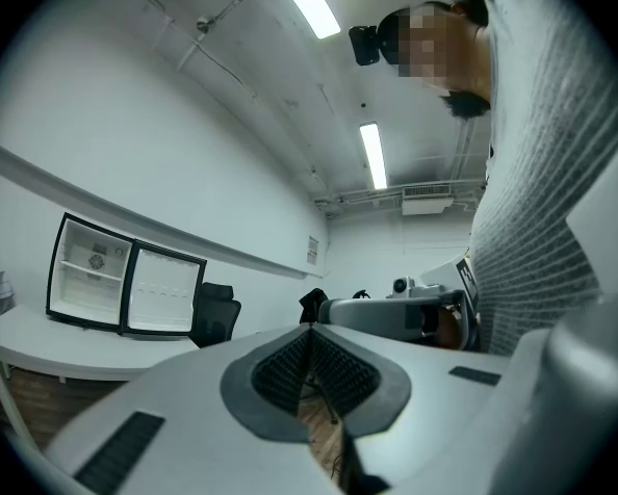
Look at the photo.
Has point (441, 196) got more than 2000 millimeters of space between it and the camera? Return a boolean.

true

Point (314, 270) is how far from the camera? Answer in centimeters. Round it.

Around 332 centimeters.

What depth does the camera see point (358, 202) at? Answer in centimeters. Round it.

Looks like 337 centimeters.

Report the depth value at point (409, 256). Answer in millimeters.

It's about 3080 millimeters away.

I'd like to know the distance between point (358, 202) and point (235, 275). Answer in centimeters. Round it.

They're about 289 centimeters apart.

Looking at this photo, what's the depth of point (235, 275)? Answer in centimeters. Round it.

Estimated at 180 centimeters.

